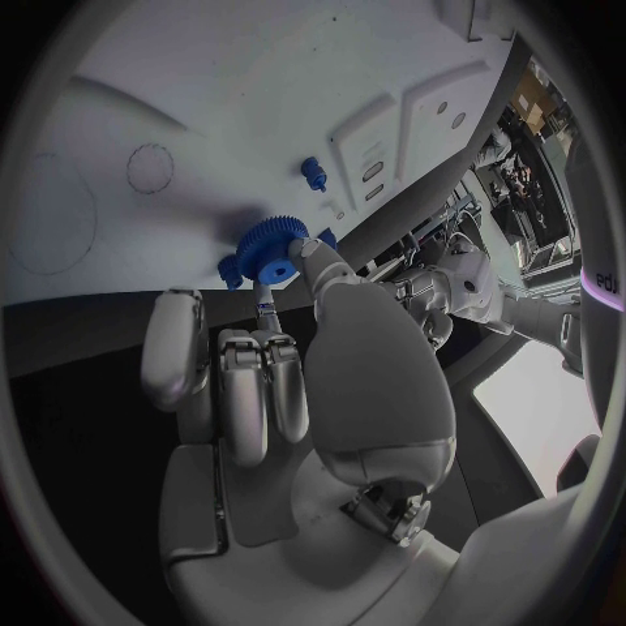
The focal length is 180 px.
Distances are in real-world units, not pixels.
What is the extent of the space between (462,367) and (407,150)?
10.126ft

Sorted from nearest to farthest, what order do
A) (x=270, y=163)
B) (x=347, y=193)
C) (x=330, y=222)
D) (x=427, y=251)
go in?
1. (x=270, y=163)
2. (x=347, y=193)
3. (x=330, y=222)
4. (x=427, y=251)

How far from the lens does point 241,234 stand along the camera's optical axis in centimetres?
13.1

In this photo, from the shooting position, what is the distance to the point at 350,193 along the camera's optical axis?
0.161 metres

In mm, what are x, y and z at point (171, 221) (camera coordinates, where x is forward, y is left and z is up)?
(80, 81, 43)

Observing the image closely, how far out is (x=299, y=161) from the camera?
102 mm

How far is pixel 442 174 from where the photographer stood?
0.239 metres

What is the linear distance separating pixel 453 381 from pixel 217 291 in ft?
9.520

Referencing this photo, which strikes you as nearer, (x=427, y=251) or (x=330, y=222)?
(x=330, y=222)

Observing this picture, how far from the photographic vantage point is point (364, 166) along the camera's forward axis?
4.98 inches

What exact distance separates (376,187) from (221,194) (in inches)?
6.16

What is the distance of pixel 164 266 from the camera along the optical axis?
101 millimetres

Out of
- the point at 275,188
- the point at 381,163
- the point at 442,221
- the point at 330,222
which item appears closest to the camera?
the point at 275,188

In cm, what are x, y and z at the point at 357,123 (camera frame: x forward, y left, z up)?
(8.8, -3.3, 10.0)

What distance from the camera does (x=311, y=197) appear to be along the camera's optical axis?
0.143m

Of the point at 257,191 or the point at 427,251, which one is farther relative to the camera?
the point at 427,251

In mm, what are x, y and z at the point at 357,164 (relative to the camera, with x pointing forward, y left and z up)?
(121, -40, 97)

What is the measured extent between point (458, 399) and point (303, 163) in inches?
99.15

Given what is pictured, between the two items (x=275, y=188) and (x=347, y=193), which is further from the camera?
(x=347, y=193)

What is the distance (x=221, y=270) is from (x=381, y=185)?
181mm

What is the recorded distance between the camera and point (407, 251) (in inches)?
51.38

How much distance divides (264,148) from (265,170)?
0.048 ft

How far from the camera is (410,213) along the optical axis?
0.353 m
